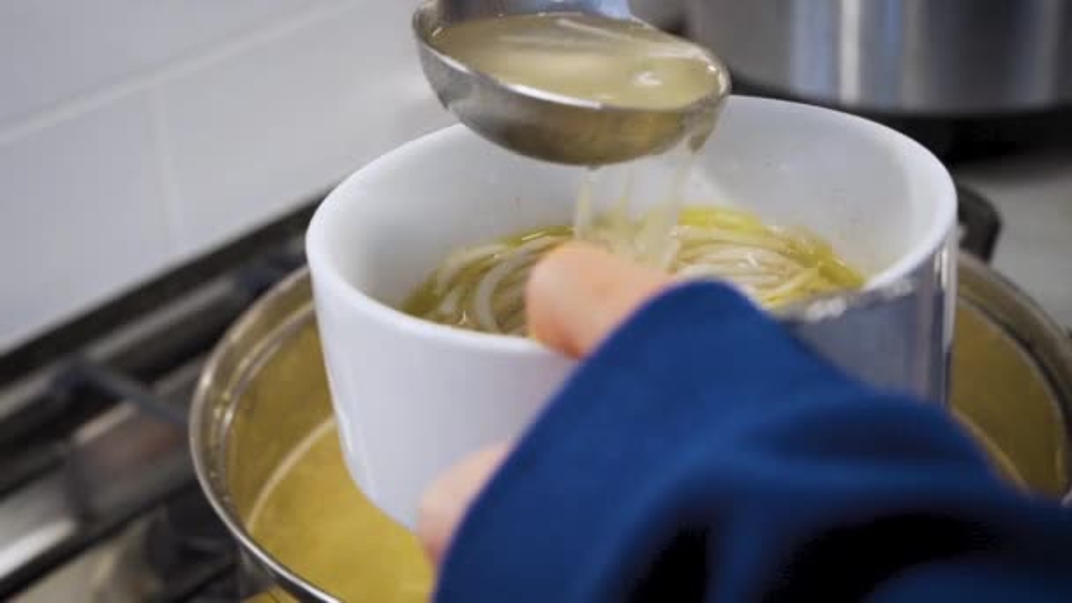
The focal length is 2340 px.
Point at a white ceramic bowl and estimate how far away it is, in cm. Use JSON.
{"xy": [513, 193], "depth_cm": 58.7}
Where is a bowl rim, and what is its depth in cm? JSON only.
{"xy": [522, 344], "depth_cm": 49.3}
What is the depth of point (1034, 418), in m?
0.603
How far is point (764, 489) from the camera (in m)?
0.420
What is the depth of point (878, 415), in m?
0.427
